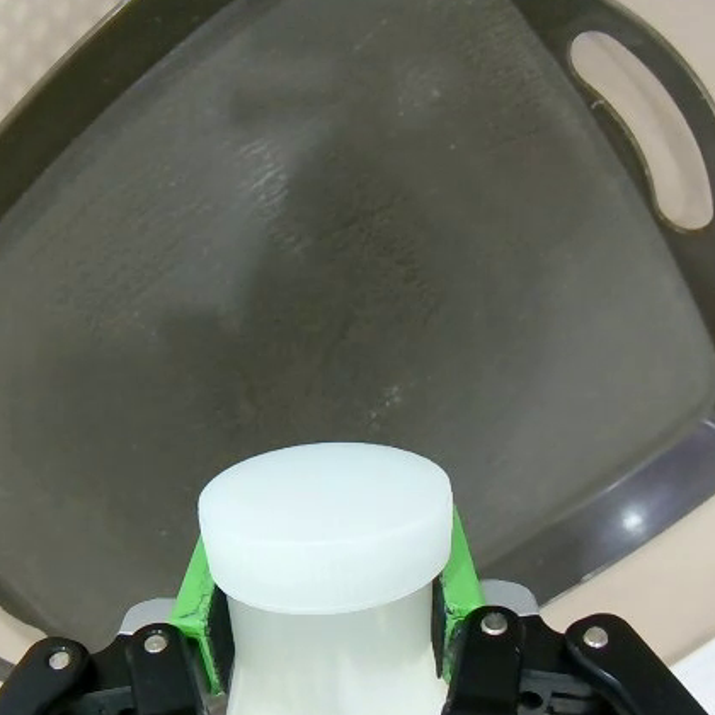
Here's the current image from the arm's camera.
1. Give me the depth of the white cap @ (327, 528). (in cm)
10.9
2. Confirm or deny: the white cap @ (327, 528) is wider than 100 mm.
nope
